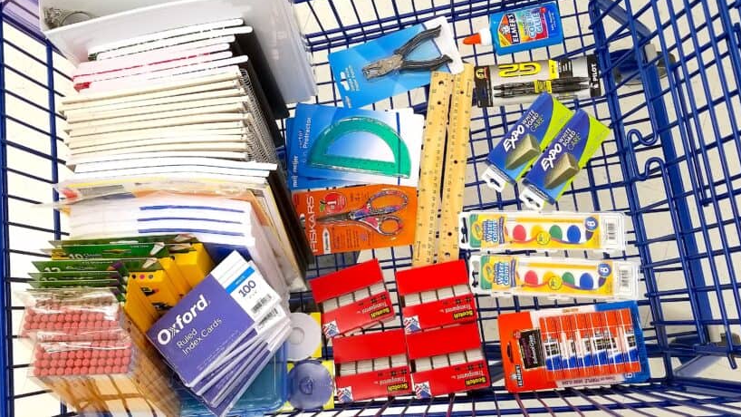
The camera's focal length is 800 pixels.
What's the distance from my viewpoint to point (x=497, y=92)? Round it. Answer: Point (x=497, y=92) sits about 119 cm away.
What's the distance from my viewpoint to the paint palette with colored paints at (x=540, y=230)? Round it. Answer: The paint palette with colored paints at (x=540, y=230) sits about 111 cm away.
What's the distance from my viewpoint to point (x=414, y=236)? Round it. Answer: Point (x=414, y=236) sits about 117 cm away.
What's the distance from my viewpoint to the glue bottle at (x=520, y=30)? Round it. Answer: The glue bottle at (x=520, y=30) sits about 121 cm away.
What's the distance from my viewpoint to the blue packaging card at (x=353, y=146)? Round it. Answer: The blue packaging card at (x=353, y=146) sits about 119 cm away.
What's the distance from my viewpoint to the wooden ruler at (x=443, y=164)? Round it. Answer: The wooden ruler at (x=443, y=164) sits about 119 cm away.
